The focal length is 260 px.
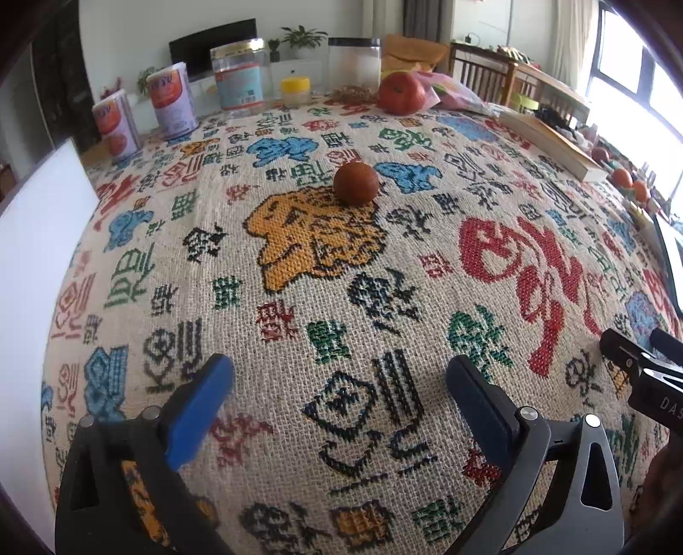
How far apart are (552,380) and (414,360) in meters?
0.08

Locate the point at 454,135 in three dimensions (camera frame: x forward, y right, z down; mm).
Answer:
(270, 146, -183)

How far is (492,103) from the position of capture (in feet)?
1.50

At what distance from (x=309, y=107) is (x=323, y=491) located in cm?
43.0

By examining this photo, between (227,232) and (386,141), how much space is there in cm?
19.5

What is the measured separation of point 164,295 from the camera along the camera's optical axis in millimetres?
135

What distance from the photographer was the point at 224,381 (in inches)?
3.88

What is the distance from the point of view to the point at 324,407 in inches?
3.98

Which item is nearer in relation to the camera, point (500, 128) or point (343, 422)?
point (343, 422)

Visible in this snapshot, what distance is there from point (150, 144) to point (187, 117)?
0.304 ft

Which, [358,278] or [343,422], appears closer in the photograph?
[343,422]

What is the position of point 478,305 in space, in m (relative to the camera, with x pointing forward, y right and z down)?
(0.129, 0.077, 0.013)

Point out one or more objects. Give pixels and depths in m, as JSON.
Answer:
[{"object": "apple", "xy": [400, 93], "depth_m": 0.279}]

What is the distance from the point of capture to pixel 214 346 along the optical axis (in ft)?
0.38

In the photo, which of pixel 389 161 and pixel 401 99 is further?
pixel 401 99

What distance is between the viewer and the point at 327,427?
0.10 m

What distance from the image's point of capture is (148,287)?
139mm

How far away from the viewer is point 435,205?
0.577 ft
